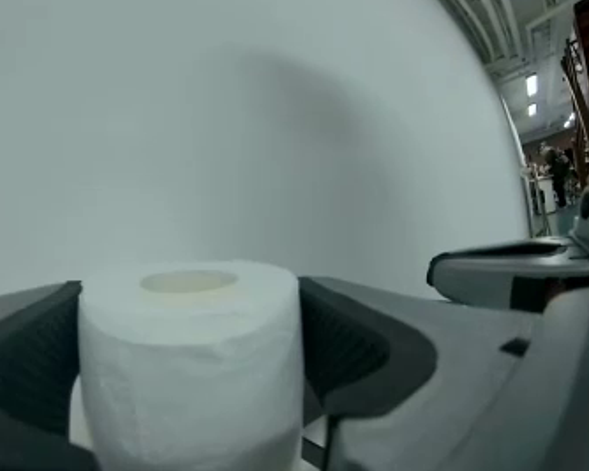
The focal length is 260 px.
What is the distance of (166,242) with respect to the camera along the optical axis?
0.171 meters

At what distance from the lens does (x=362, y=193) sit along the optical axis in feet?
1.124

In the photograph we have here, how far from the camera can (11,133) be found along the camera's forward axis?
3.65 inches

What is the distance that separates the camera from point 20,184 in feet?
0.332

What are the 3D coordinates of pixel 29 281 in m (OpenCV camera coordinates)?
(-0.148, 0.039, 0.109)

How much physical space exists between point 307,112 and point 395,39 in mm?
486

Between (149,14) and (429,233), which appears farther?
(429,233)

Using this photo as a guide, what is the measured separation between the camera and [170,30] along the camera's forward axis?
0.170m

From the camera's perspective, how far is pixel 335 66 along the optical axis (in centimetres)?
34.5

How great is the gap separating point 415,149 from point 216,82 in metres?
0.415

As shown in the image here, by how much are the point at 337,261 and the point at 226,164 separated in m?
0.158

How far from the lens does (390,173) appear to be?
0.404 meters

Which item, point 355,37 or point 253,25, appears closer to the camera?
point 253,25

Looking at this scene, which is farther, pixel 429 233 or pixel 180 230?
pixel 429 233

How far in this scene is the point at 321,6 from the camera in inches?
13.98

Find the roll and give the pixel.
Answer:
(194, 426)

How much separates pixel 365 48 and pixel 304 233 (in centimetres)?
38.7

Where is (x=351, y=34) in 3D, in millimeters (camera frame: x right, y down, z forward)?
(128, -337, 403)
